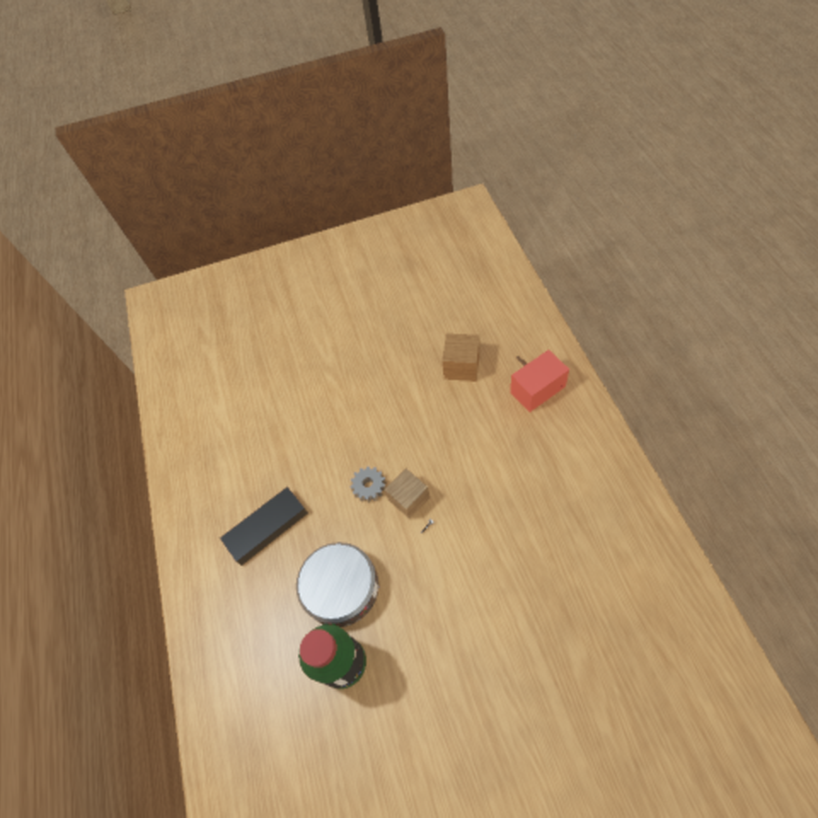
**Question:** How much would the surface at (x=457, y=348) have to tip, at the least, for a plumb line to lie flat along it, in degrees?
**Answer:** About 90°

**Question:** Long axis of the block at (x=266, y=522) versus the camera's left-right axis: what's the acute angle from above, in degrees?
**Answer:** About 39°

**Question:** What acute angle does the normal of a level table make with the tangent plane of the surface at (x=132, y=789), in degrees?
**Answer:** About 0°

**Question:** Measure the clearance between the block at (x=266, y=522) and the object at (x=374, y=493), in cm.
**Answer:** About 5.7 cm

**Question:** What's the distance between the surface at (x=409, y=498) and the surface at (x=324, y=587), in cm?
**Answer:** About 13.1 cm

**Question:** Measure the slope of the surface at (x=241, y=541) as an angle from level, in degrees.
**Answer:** About 0°

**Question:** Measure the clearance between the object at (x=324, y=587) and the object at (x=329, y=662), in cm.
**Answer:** About 0.9 cm

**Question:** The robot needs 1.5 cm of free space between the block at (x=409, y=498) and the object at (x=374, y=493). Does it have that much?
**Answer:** No

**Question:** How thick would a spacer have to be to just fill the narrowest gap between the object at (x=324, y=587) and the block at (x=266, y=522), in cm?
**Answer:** About 5.4 cm

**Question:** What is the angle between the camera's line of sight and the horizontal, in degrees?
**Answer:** About 60°

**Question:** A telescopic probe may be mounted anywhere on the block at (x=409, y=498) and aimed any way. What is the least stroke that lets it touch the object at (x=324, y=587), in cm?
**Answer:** About 6.4 cm

